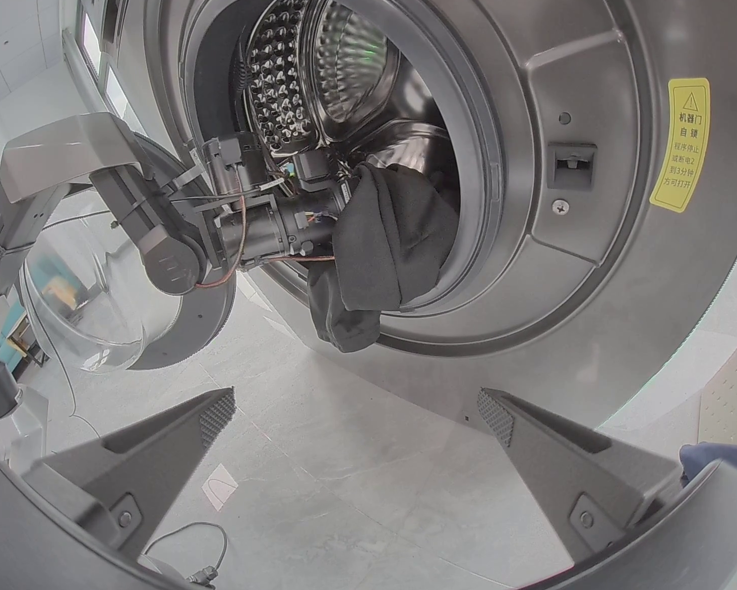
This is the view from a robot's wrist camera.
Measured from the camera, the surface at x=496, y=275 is 16.2 cm away.
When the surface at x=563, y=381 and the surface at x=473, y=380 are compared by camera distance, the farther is the surface at x=473, y=380.
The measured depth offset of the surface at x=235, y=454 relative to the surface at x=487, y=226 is 38.2 cm.
